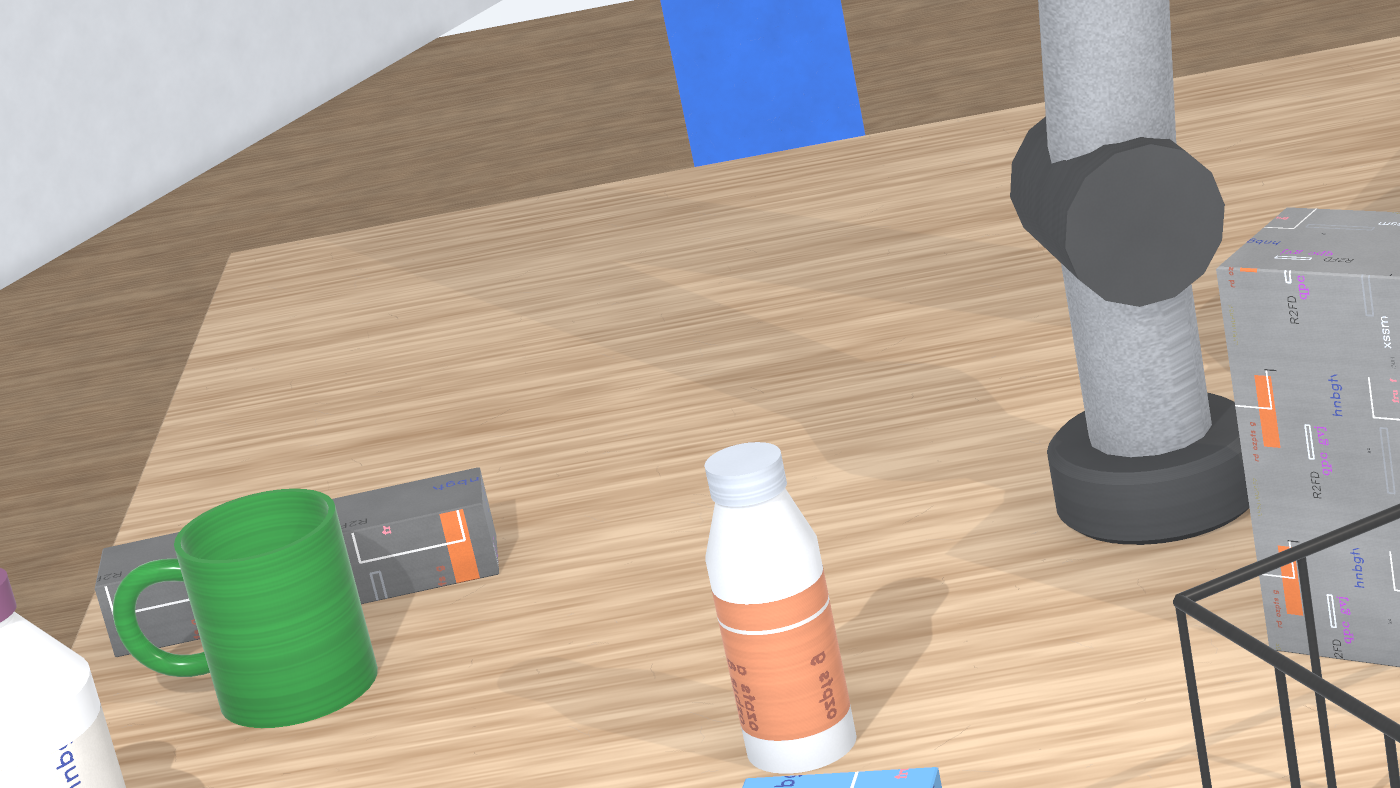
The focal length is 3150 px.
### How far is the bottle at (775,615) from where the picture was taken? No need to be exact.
1.2 meters

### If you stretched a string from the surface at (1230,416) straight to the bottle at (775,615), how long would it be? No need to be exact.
0.3 meters

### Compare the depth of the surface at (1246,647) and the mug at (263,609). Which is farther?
the mug at (263,609)

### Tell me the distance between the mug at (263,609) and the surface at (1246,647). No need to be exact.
0.5 meters

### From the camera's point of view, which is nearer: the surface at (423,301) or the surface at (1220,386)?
the surface at (1220,386)

